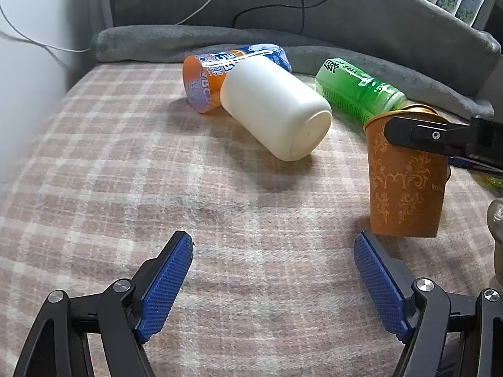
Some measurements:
**Question:** I'm about to grab the white bottle located at (284, 112). How wide is it, in m?
**Answer:** 0.065

**Question:** What's the distance from my viewpoint to the plaid blanket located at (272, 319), in m?
**Answer:** 0.142

**Question:** Which sits closer to the camera, the white bottle located at (284, 112) or the green bottle located at (361, 96), in this frame?
**Answer:** white bottle

**Question:** The white bottle located at (284, 112) — how long is it, in m?
**Answer:** 0.109

